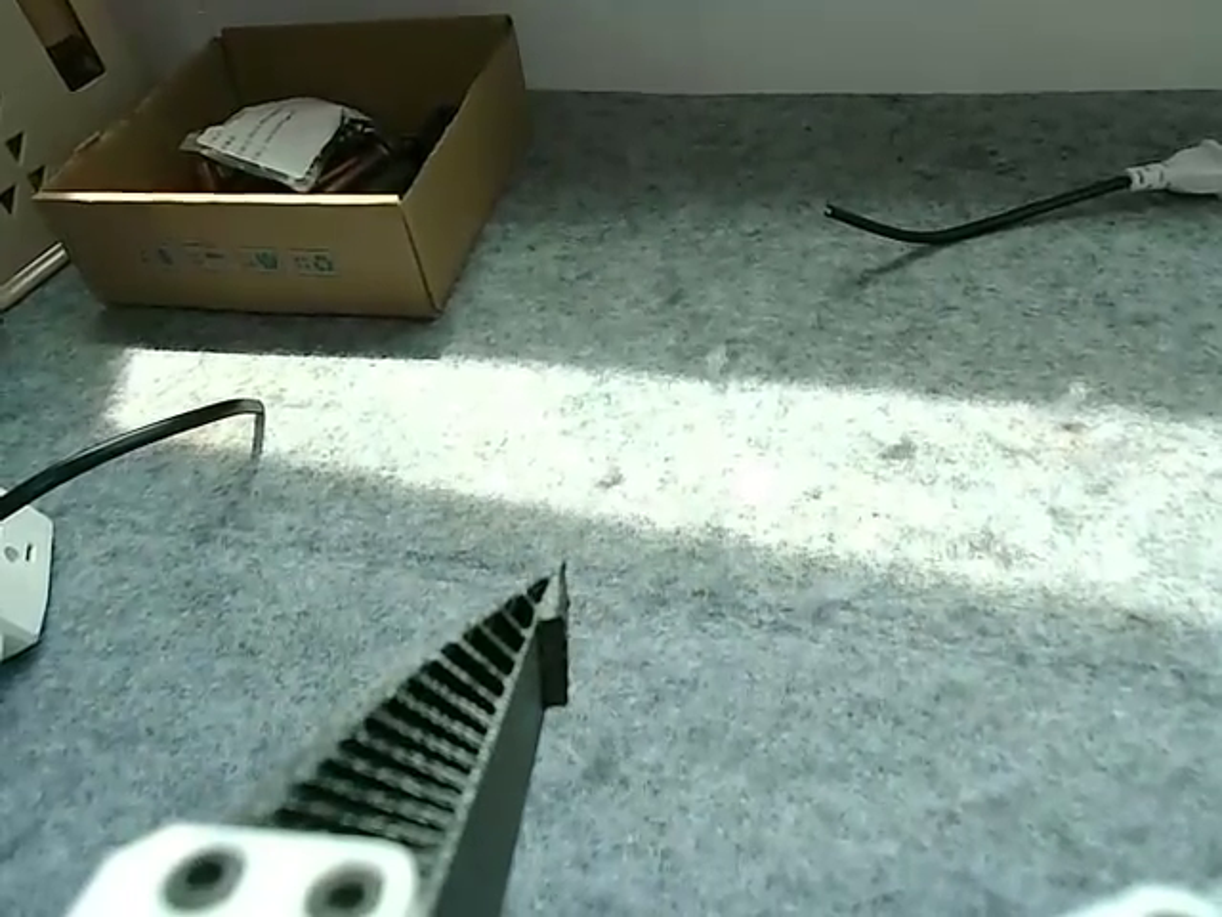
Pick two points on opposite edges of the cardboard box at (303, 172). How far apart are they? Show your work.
Actual span: about 18.3 cm
Edges: (44, 185), (515, 163)
Span in the image = sqrt((515 - 44)^2 + (185 - 163)^2) = 472 px
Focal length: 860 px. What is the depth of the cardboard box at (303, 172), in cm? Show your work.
Distance = focal length * actual span / span in the image = 860 * 18.3 / 472 = 33.3 cm
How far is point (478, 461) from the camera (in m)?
0.274
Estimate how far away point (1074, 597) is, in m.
0.218
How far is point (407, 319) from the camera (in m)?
0.328
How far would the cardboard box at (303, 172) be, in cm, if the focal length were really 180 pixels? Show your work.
Distance = focal length * actual span / span in the image = 180 * 18.3 / 472 = 7.0 cm
